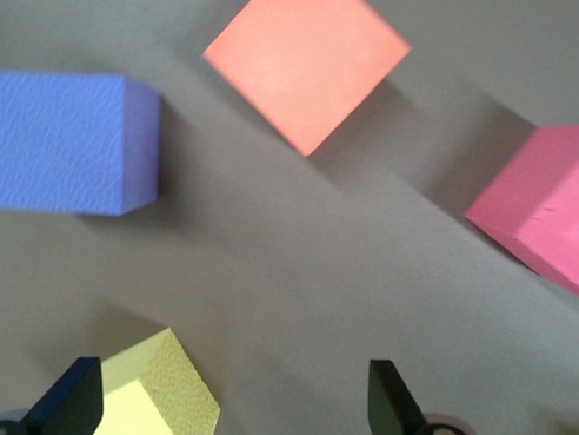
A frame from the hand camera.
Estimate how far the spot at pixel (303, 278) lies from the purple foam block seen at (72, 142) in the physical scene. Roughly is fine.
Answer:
6 in
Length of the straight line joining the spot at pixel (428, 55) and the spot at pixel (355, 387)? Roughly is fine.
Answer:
8 in
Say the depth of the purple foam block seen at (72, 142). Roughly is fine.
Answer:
8 in
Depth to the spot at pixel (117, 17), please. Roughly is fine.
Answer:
10 in
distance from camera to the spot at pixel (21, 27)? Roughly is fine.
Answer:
10 in
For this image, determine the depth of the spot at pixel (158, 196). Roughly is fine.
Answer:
10 in
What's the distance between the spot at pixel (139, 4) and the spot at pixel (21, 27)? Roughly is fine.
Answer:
3 in
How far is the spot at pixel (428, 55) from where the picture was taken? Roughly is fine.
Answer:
10 in
